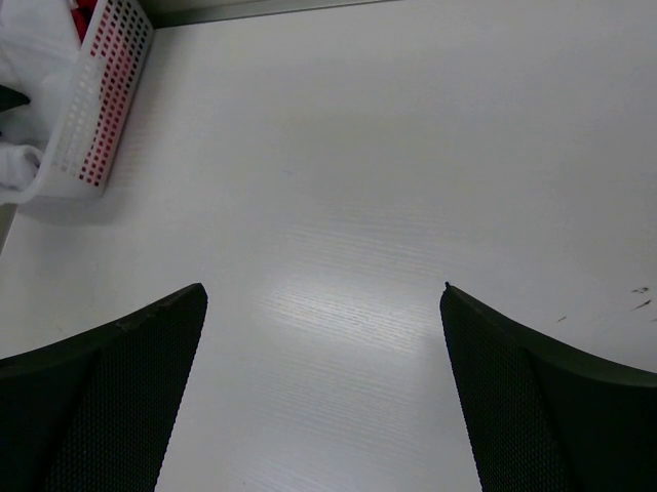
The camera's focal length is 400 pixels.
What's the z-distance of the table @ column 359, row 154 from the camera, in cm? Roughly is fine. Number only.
42
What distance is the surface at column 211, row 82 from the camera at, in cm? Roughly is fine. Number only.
53
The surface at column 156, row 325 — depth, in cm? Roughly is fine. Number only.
11
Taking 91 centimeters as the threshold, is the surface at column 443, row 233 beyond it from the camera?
No.
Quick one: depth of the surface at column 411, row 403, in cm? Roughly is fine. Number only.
34
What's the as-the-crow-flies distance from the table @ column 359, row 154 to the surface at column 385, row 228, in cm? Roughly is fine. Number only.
9
